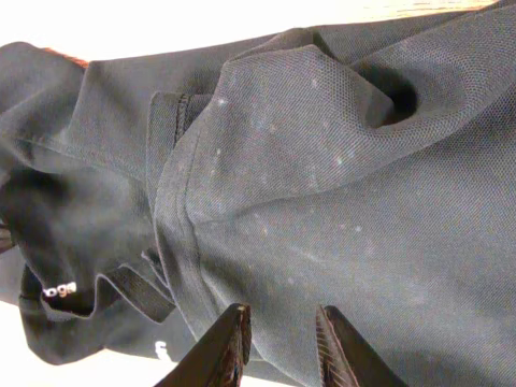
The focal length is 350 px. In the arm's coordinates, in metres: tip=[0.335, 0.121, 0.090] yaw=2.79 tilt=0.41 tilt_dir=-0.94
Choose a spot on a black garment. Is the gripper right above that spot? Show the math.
Black garment: pixel (363, 188)
Going straight down, the gripper lands at: (337, 235)
Offset right in the picture ≈ 0.011 m
Offset up in the picture ≈ 0.023 m
Picture right, in the arm's axes = (cos(yaw), sin(yaw)) = (cos(2.79), sin(2.79)) = (-0.939, 0.344)
Picture up, in the arm's axes = (-sin(yaw), cos(yaw)) = (-0.344, -0.939)
Move = offset right * picture right + offset up * picture up = 0.011 * (-0.939, 0.344) + 0.023 * (-0.344, -0.939) = (-0.018, -0.018) m
New position = tip + move = (0.335, 0.121) + (-0.018, -0.018) = (0.317, 0.103) m
Distance to move = sqrt((-0.018)^2 + (-0.018)^2) = 0.025 m
Lined up (within 0.02 m)? 0.025 >= 0.02, so no
